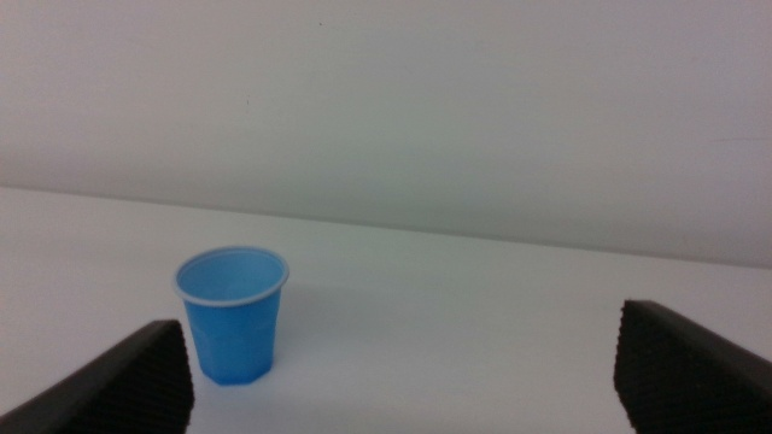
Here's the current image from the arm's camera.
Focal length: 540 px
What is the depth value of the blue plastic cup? 38.5 centimeters
